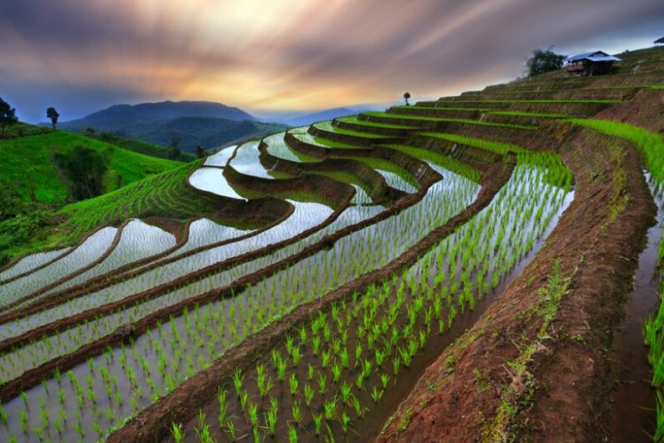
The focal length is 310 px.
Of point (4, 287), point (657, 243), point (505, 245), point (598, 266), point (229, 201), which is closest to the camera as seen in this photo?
point (598, 266)

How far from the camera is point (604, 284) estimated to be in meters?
4.19

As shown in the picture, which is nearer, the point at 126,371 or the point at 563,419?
the point at 563,419

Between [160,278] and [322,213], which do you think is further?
[322,213]

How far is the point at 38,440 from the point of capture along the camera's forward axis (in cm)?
372

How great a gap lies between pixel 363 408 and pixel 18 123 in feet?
279

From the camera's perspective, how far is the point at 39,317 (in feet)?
24.0

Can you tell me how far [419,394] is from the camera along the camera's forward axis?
3.52 metres

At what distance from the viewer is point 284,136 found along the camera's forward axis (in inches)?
1754

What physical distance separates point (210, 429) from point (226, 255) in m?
7.39

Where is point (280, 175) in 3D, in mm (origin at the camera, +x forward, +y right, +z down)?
(24825, -4491, -3811)

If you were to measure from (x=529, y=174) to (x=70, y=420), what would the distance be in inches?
595

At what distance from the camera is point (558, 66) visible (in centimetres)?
5373

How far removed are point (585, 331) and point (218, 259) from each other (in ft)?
31.3

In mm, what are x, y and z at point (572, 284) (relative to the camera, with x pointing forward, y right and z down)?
(4118, 2905, 770)

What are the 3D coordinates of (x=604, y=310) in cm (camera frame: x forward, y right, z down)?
(376, 298, 98)

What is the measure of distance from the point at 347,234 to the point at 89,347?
742cm

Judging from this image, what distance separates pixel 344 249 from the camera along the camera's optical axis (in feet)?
30.5

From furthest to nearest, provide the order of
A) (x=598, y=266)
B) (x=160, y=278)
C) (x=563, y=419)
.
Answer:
(x=160, y=278), (x=598, y=266), (x=563, y=419)

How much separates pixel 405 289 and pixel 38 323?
9088 millimetres

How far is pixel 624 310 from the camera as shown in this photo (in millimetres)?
3946

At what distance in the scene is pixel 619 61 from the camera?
3322 cm

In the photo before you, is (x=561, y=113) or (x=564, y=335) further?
(x=561, y=113)
